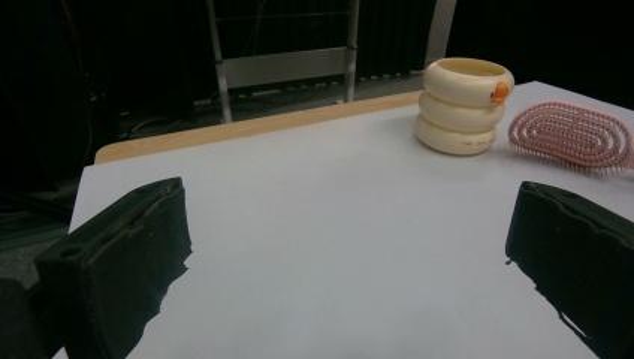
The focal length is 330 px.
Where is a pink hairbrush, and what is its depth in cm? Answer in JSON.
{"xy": [562, 130], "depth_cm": 36.7}
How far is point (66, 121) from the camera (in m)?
1.260
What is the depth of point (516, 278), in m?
0.252
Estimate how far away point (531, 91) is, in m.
0.611
